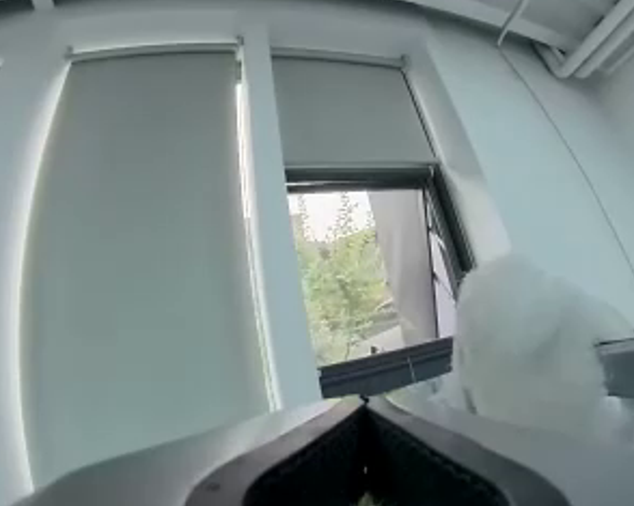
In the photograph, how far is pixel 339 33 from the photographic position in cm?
132.7

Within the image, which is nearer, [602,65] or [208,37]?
[208,37]

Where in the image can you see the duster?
(531,332)

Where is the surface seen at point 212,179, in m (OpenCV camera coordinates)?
(-0.359, -0.247, 1.086)

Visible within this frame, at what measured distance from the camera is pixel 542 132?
4.262 feet

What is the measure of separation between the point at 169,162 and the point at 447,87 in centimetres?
115.9

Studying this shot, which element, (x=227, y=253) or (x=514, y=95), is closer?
(x=227, y=253)

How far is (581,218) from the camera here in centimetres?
114.9

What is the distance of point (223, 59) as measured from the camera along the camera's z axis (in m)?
1.28

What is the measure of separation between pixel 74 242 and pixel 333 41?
1342 millimetres

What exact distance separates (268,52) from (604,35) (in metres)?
2.00

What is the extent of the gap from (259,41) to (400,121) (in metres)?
0.69

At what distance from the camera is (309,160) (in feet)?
3.96

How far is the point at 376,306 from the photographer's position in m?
1.33

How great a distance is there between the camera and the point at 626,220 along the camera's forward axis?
1234 mm

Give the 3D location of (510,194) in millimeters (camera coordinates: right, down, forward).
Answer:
(730, -221, 1095)

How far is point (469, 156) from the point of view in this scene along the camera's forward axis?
1175 millimetres

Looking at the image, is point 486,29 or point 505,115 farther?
point 486,29
